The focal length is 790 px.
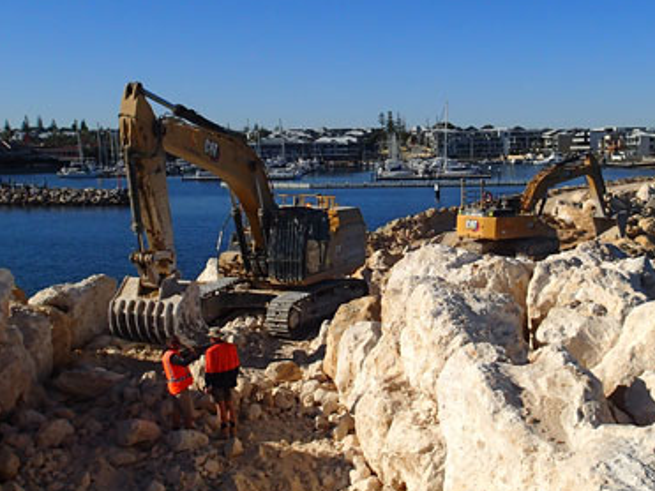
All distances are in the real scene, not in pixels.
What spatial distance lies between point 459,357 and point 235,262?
373 inches

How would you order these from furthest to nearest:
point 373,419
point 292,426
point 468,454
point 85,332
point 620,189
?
point 620,189 → point 85,332 → point 292,426 → point 373,419 → point 468,454

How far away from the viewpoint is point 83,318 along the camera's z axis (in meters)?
10.8

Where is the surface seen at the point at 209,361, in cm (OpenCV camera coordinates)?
(-110, 109, 763)

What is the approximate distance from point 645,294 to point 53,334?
6.69 metres

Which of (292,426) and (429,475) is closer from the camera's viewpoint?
(429,475)

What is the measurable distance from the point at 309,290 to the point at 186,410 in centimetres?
625

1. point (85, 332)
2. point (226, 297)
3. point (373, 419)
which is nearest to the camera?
point (373, 419)

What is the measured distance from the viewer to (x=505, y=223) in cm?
1958

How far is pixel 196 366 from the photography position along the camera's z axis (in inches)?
345

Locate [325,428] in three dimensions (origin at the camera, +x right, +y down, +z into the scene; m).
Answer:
(-0.01, 1.77, 7.68)

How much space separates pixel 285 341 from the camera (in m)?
12.6

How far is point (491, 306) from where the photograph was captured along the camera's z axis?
7.16 m

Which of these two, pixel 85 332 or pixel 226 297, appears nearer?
pixel 85 332

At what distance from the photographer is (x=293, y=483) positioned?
674cm

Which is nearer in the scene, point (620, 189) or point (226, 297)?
point (226, 297)

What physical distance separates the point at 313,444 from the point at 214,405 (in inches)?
43.6

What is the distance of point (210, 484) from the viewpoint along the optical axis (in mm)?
6633

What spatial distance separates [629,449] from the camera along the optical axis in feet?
13.1

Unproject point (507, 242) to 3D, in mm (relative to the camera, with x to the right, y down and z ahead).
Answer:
(4613, -67, 19832)

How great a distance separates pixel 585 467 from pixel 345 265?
10.8 m

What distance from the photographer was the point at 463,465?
16.2 ft

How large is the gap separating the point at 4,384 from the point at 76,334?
10.3 feet
